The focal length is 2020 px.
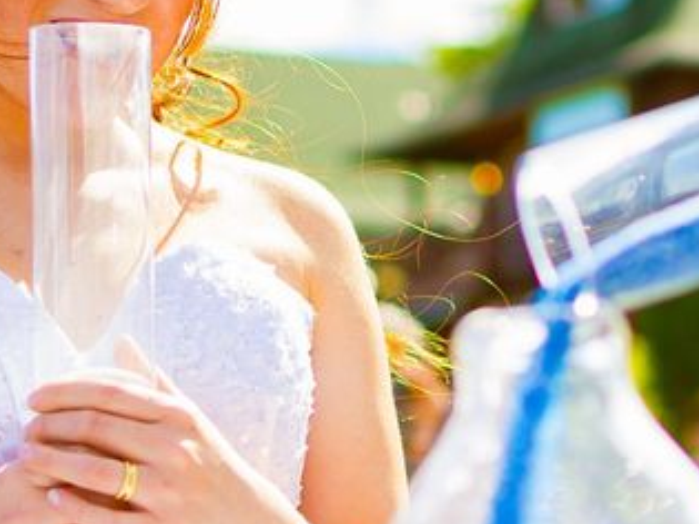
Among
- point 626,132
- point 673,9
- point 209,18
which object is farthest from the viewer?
point 673,9

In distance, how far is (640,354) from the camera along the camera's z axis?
73.2 ft

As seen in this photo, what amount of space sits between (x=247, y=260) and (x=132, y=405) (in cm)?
67

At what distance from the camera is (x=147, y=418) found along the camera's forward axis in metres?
1.72

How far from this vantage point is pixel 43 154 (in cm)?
183

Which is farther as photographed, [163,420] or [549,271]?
[163,420]

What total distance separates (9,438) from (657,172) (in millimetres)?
1261

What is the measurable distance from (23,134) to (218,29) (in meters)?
0.40

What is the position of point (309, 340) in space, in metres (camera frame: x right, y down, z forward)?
(-0.05, 0.09, 2.39)

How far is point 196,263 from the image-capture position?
7.73 feet

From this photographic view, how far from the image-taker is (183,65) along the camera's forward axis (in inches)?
105

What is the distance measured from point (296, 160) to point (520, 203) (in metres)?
2.05

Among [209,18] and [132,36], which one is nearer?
[132,36]

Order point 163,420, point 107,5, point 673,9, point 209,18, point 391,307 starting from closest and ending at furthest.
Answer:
point 163,420 → point 107,5 → point 209,18 → point 391,307 → point 673,9

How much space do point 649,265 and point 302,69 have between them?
233 centimetres

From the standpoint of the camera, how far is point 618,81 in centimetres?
2679

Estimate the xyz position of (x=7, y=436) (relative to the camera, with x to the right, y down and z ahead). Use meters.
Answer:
(-0.37, 0.19, 2.22)

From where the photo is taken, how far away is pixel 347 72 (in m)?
39.1

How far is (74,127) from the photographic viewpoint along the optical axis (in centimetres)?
182

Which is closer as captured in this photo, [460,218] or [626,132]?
[626,132]

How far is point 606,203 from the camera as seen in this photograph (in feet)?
3.65

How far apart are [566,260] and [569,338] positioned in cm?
7

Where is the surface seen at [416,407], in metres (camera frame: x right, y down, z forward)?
(0.21, 0.46, 6.39)
